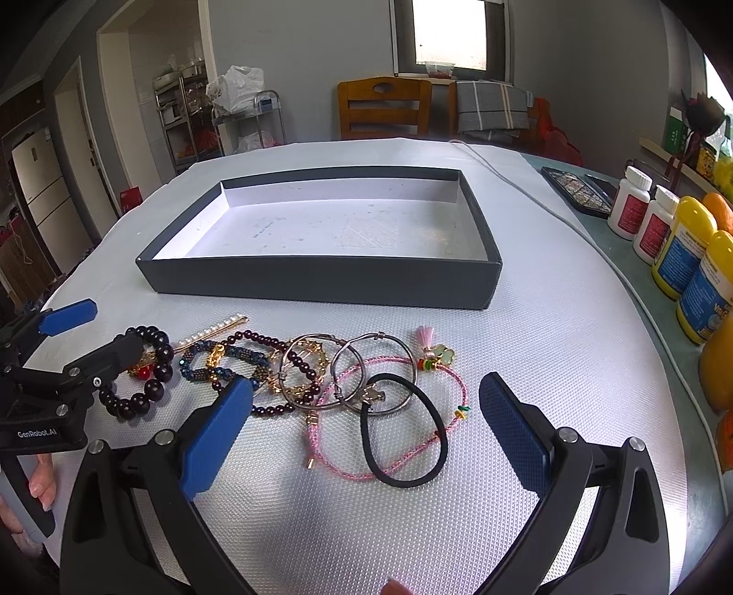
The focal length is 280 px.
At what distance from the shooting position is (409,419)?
13.3 centimetres

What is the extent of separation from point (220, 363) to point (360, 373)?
91 millimetres

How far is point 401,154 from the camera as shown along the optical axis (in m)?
0.439

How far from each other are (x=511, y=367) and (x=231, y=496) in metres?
0.170

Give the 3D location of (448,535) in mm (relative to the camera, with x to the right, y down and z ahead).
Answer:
(38, 105, 88)

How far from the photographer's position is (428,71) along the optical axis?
35.01 inches

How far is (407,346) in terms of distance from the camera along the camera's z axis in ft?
0.517

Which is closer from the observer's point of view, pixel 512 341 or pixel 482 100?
pixel 512 341

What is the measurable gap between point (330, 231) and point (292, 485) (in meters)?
0.213

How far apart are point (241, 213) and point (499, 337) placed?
30.8 cm

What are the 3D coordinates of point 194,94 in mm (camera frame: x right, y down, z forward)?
(-1412, -1720, 1555)

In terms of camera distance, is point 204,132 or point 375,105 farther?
point 204,132

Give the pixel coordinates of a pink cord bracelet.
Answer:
(390, 417)

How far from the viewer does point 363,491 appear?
0.108 meters

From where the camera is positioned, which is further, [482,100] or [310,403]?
[482,100]

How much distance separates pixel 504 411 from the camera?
8.4cm

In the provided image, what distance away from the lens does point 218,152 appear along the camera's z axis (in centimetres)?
193.8

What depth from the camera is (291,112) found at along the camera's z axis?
109.0 centimetres
